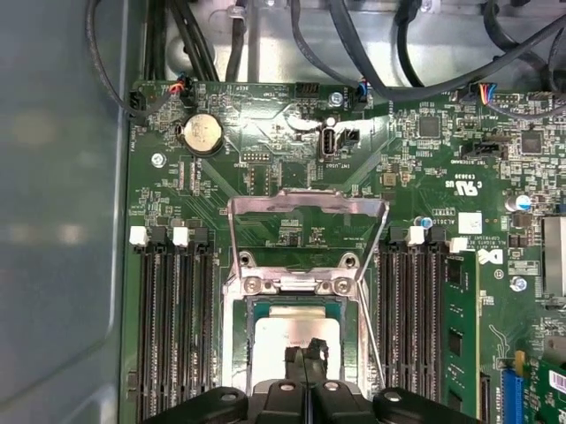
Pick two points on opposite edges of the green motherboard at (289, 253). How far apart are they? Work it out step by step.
True size: about 22.5 cm
Edge pixels: (126, 253), (542, 253)
Apparent size = 542 - 126 = 416 px
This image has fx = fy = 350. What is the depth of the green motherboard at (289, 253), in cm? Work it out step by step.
Depth = focal length * true size / apparent size = 350 * 22.5 / 416 = 18.9 cm
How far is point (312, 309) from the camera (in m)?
0.179
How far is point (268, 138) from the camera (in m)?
0.189
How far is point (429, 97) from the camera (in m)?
0.194
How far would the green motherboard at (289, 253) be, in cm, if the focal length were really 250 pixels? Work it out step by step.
Depth = focal length * true size / apparent size = 250 * 22.5 / 416 = 13.5 cm
